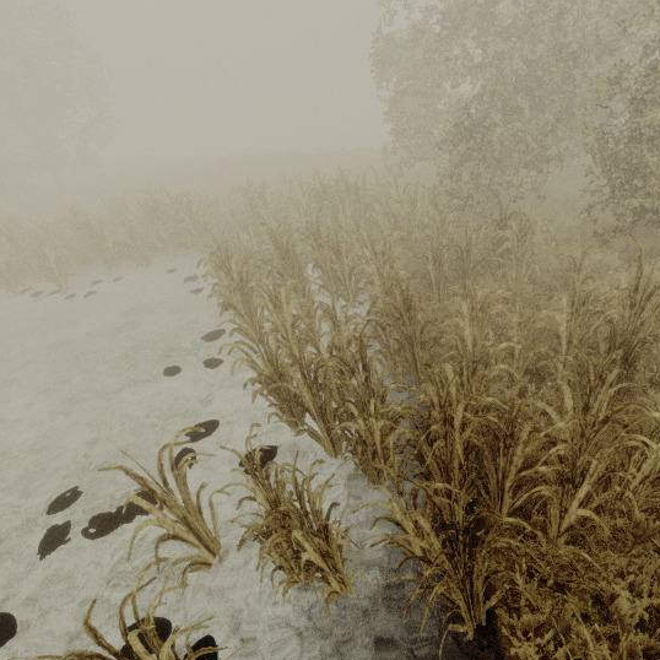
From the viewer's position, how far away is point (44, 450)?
6.75 metres

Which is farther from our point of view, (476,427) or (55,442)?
(55,442)

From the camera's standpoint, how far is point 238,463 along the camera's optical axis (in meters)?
5.65

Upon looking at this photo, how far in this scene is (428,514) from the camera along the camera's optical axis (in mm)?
3189

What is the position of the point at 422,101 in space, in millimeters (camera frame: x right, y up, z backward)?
(3245, 7859, -13878)

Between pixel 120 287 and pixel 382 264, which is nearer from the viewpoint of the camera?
pixel 382 264

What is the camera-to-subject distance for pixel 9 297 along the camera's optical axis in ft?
43.7

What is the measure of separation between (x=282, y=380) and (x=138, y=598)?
289 centimetres

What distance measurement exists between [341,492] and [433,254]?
4.30m

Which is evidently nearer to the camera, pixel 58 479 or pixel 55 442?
pixel 58 479

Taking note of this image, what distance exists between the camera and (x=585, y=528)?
10.8 feet

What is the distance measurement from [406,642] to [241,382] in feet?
16.4

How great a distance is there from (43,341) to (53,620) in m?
7.78

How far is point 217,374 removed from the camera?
7655 millimetres

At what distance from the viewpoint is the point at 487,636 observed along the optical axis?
3.11 m

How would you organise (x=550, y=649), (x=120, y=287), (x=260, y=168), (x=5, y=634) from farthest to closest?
(x=260, y=168) → (x=120, y=287) → (x=5, y=634) → (x=550, y=649)

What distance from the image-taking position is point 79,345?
32.0ft

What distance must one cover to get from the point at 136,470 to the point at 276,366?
9.36 feet

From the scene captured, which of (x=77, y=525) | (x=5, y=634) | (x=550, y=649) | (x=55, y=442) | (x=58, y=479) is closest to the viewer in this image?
(x=550, y=649)

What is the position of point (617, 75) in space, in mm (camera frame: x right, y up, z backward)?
(5221, 4586, -7097)

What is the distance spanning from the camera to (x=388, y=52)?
13.4 meters

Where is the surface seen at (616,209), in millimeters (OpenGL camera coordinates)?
(5704, 2385, -7639)
